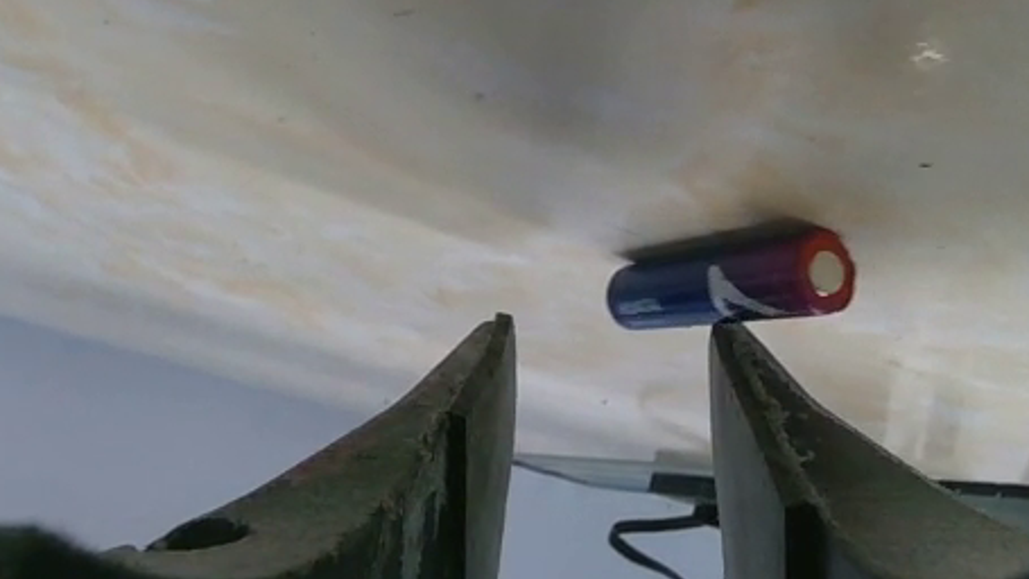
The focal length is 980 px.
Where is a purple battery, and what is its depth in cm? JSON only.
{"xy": [781, 274], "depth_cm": 12.0}
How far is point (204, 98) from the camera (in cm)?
12.8
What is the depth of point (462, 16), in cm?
9.1
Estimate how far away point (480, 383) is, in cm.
11.1
